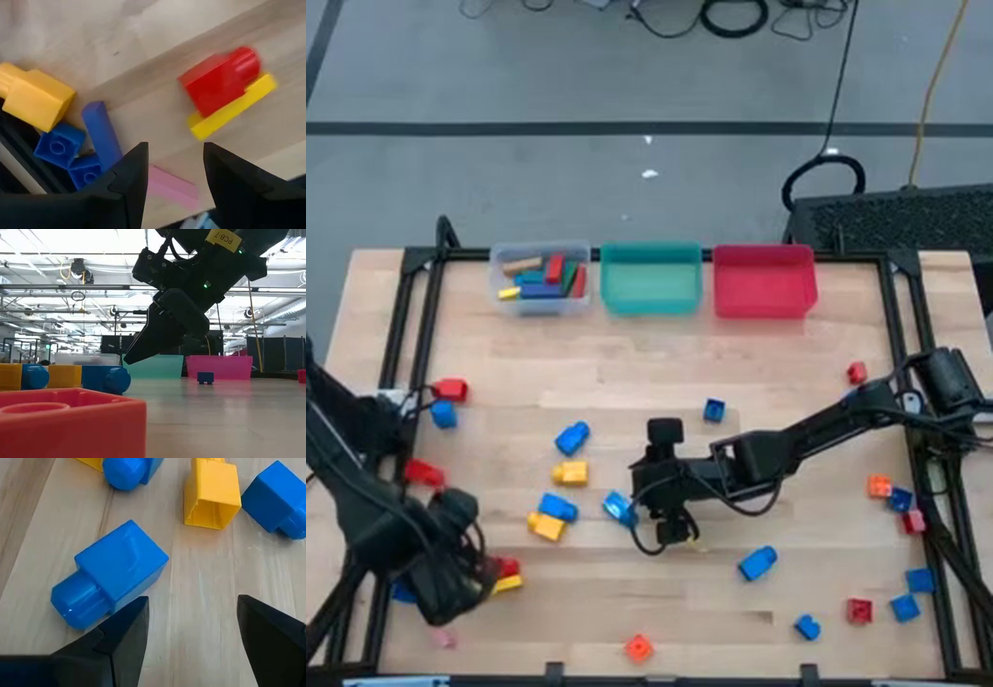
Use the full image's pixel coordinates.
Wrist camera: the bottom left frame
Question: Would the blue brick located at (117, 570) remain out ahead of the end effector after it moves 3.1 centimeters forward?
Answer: No.

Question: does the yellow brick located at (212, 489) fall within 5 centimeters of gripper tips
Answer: No.

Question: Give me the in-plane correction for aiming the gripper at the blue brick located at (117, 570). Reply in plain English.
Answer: I'd say 3.7 centimeters left and 1.0 centimeters up.

